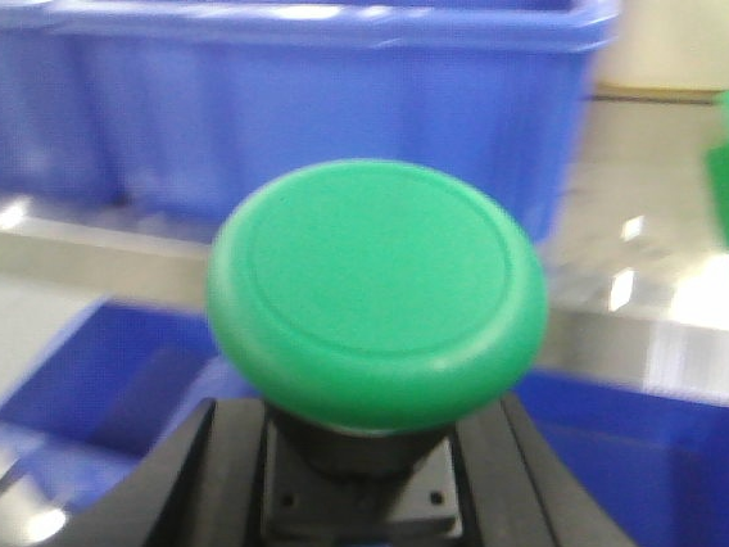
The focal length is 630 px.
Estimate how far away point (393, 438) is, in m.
0.085
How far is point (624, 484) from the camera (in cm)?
83.3
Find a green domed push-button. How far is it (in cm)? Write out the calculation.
Position in the image: (376, 294)
Endpoints: (208, 297), (544, 297)
Size in pixels = 544 − 208 = 336 px
Real size ≈ 4.2 cm
Distance from the camera = focal length × real size / size in pixels = 630 × 4.2 / 336 = 7.9 cm
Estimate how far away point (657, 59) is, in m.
0.673
